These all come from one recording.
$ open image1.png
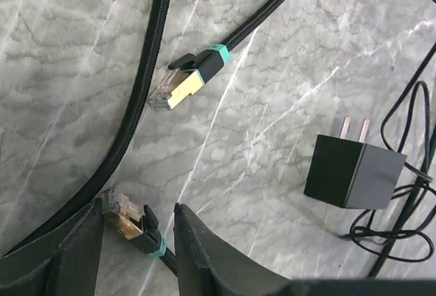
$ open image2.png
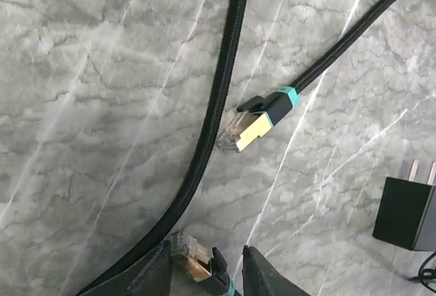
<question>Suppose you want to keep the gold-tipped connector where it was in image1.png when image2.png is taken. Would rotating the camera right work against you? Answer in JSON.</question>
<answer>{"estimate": "no"}</answer>
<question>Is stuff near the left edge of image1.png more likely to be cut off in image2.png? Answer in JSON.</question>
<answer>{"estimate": "no"}</answer>
